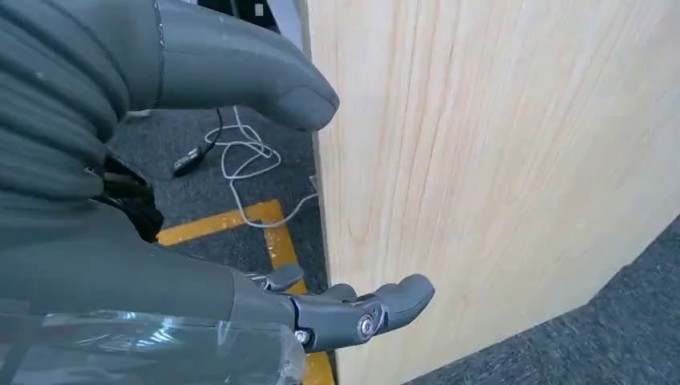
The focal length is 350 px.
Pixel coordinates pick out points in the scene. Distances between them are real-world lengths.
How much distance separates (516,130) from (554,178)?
115 mm

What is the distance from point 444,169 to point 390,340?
316 mm

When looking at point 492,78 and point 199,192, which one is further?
point 199,192

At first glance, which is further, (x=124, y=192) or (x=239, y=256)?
(x=239, y=256)

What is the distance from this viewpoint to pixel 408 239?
1.106 feet

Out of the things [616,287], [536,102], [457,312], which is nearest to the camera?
[536,102]

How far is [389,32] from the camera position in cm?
18.9

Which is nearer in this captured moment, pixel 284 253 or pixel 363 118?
pixel 363 118

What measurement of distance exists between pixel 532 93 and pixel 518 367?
0.647 meters

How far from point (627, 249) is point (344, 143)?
66.8cm

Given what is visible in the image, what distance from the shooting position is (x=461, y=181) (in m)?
0.305

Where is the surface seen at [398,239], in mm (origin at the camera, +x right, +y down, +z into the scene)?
(56, 42, 331)

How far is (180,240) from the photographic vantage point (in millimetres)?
875

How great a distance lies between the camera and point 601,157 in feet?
1.206

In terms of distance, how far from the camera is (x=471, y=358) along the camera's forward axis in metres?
0.708

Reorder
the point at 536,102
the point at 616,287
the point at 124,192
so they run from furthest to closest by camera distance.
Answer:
1. the point at 616,287
2. the point at 124,192
3. the point at 536,102

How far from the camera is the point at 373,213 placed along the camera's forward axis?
291 millimetres

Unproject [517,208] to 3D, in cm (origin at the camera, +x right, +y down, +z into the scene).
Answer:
(19.2, 1.5, 37.5)

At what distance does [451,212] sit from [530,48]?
155 millimetres

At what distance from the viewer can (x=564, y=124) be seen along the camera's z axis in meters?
0.305

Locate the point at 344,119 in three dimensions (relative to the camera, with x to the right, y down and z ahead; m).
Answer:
(0.002, -0.048, 0.218)

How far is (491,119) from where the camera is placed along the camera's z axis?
0.872ft

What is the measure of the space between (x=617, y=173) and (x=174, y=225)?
91.4 centimetres
